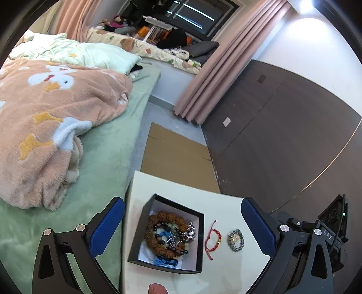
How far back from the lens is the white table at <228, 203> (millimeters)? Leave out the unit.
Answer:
398
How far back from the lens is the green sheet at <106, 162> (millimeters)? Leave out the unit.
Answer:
275
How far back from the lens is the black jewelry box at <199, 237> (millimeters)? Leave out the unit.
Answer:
215
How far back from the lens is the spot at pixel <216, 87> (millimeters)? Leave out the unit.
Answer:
1465
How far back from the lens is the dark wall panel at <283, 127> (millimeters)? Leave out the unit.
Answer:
778
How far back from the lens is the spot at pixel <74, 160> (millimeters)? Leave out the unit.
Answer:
206
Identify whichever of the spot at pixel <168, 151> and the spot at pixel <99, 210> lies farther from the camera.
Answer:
spot at pixel <168, 151>
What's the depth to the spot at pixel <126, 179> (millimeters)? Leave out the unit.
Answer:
284
